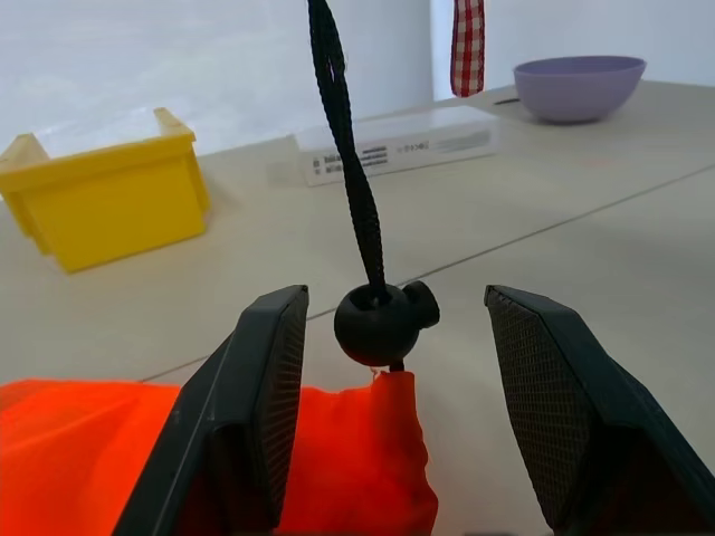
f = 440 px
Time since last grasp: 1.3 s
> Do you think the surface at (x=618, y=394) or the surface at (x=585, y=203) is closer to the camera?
the surface at (x=618, y=394)
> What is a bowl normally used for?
Holding food.
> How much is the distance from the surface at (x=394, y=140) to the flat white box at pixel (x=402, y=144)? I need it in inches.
approximately 0.3 in
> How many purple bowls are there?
There is one purple bowl.
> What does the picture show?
Two dark gripper fingers are open around a black cord stopper on a drawstring attached to bright orange fabric, with a yellow bin, a white box and a purple bowl on the pale table behind.
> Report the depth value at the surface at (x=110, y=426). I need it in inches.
approximately 5.4 in
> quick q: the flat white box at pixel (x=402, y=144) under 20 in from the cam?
yes
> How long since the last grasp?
It has been 1.3 s since the last grasp.
